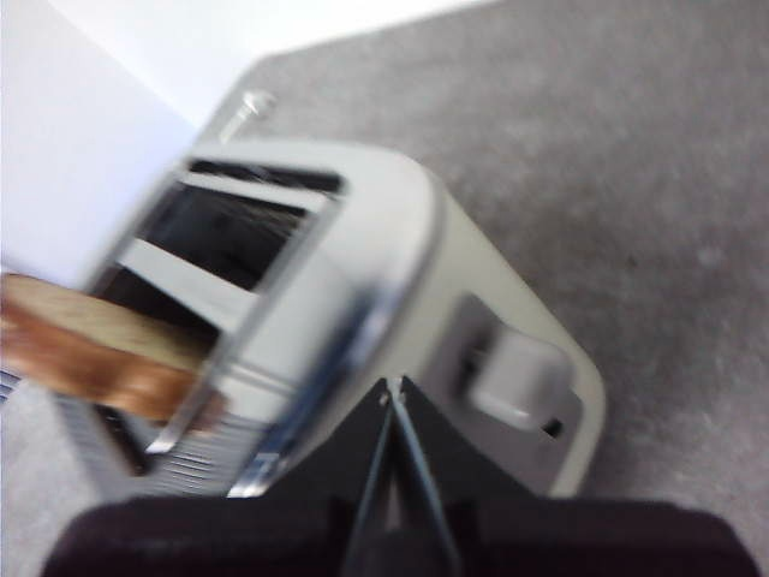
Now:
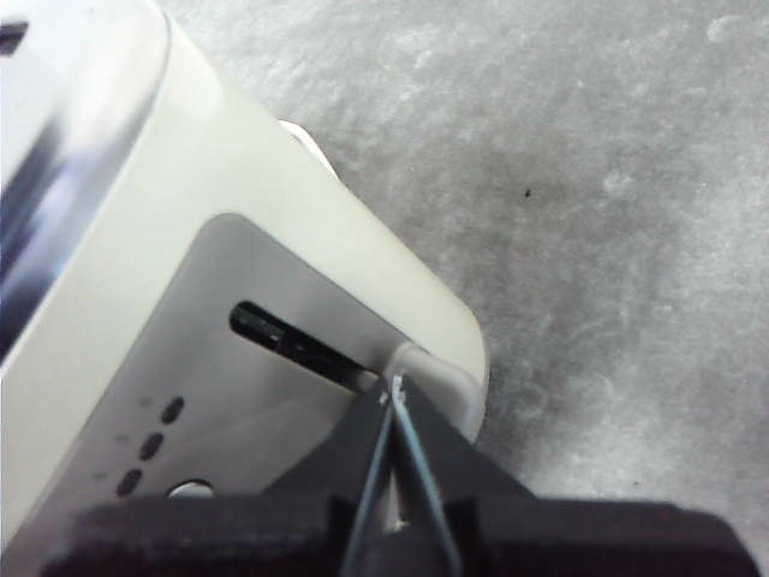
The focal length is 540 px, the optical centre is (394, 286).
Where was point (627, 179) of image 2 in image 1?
[719, 254]
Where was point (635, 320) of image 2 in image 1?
[728, 367]
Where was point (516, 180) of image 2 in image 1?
[621, 251]
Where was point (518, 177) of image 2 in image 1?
[623, 248]
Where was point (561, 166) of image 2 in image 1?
[661, 241]
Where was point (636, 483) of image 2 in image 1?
[731, 497]
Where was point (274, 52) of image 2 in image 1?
[397, 135]
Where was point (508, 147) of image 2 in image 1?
[613, 223]
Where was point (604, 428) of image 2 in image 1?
[705, 453]
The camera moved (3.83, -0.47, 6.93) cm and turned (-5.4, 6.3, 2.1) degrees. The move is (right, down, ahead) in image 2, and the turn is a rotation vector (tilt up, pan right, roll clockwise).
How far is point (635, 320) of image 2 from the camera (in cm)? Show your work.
Match in image 1: (728, 367)
Lens distortion: small
Without the rotation = (728, 367) rotated by (5.4, -6.3, -2.1) degrees = (650, 302)
Parallax in y = 302 - 320 = -18 px
Pixels from centre = 302 - 286 = 16 px
Depth = (focal length * move down - pixels from centre * move ahead) / parallax = (540 * (-0.47) - 16 * 6.93) / (-18) = (-253.8 - 110.88) / (-18) = -364.68 / (-18) = 20.3 cm
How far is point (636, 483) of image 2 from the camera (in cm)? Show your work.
Match in image 1: (731, 497)
Lens distortion: small
Without the rotation = (731, 497) rotated by (5.4, -6.3, -2.1) degrees = (651, 420)
Parallax in y = 420 - 483 = -63 px
Pixels from centre = 420 - 286 = 134 px
Depth = (focal length * move down - pixels from centre * move ahead) / parallax = (540 * (-0.47) - 134 * 6.93) / (-63) = (-253.8 - 928.62) / (-63) = -1182.42 / (-63) = 18.8 cm
